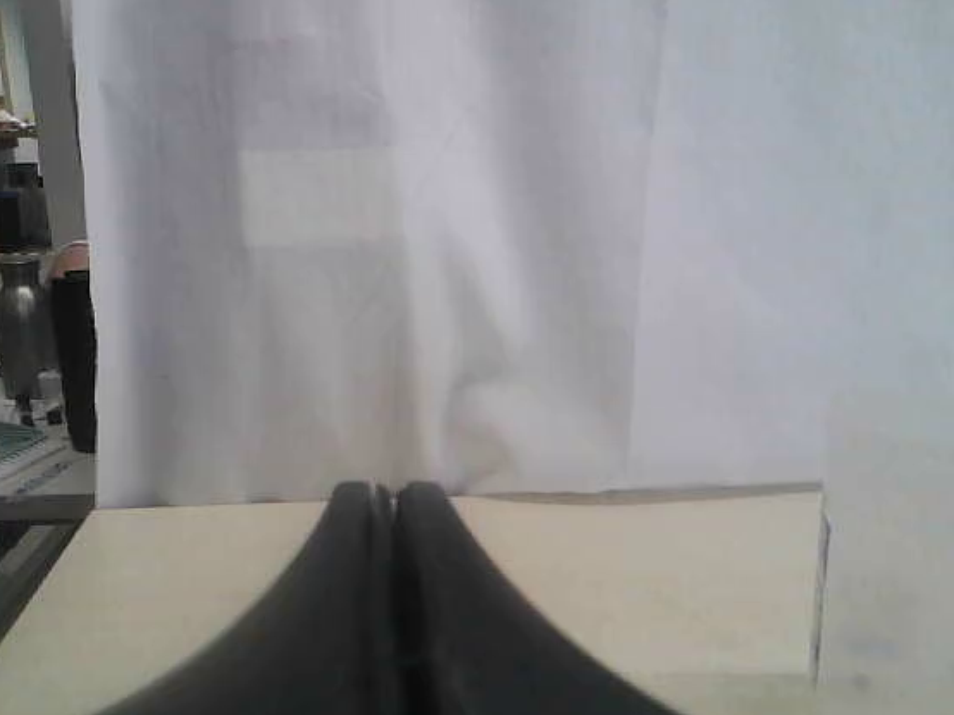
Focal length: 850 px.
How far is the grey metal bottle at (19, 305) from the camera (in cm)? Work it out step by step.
Real span ~ 17.0 cm
Endpoints: (14, 256), (30, 395)
Span in pixels = sqrt((30 - 14)**2 + (395 - 256)**2) = 140 px
Depth = focal length * real span / span in pixels = 850 * 17.0 / 140 = 103.2 cm
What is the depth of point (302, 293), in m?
0.67
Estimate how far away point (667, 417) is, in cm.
69.5
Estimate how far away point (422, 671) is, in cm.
7.6
